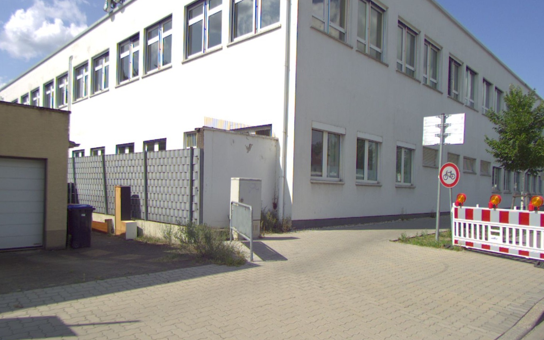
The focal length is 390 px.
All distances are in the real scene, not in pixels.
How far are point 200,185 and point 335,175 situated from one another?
5503mm

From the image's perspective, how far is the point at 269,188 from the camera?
39.4 feet

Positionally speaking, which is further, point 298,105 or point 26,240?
point 298,105

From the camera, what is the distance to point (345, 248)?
29.1 ft

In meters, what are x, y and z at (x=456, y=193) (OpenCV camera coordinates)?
(9.79, 1.26, 22.28)

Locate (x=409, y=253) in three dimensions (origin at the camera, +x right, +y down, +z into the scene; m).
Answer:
(2.84, 1.70, 8.50)

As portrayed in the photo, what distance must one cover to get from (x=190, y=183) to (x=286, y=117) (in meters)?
3.69

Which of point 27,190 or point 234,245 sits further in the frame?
point 27,190

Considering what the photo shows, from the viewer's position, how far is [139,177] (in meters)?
11.9

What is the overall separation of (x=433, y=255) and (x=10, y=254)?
9110 mm

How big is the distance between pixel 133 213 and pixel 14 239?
156 inches

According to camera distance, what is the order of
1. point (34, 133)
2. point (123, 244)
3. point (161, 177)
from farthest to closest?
point (161, 177) > point (123, 244) > point (34, 133)

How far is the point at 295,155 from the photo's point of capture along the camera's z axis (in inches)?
470

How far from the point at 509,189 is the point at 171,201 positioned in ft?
94.6

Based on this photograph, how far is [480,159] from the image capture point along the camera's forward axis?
25419 millimetres

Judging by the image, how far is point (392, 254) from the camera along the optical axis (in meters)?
8.29

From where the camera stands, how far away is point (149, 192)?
37.9ft

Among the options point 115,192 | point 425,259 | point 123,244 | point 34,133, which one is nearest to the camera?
point 425,259

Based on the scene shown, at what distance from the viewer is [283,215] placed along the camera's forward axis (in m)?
11.9

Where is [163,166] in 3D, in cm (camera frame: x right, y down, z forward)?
(-314, -10, 1110)

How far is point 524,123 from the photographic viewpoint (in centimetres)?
1640

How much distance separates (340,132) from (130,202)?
7456mm

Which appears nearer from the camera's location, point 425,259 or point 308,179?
point 425,259
